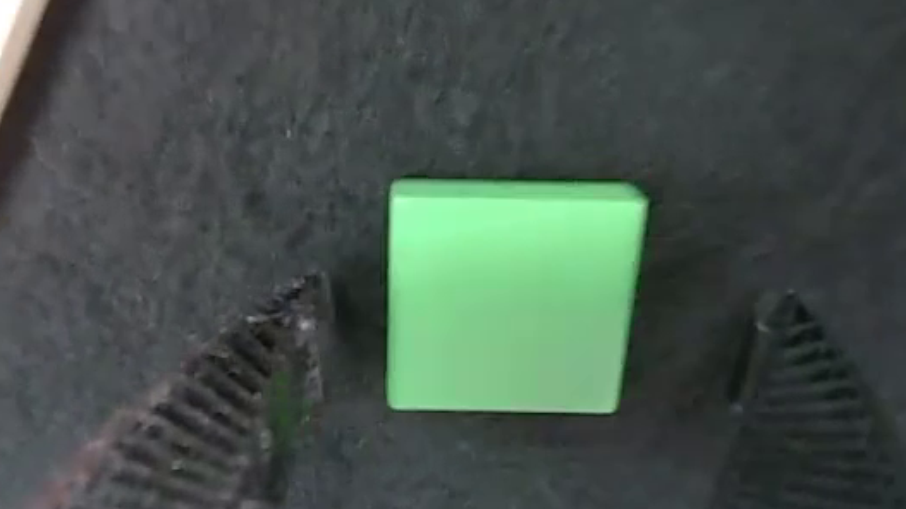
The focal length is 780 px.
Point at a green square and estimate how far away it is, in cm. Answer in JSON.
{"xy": [513, 274], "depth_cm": 11.0}
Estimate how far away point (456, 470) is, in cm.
13.3
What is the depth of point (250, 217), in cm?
11.7
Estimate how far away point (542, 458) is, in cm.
13.2
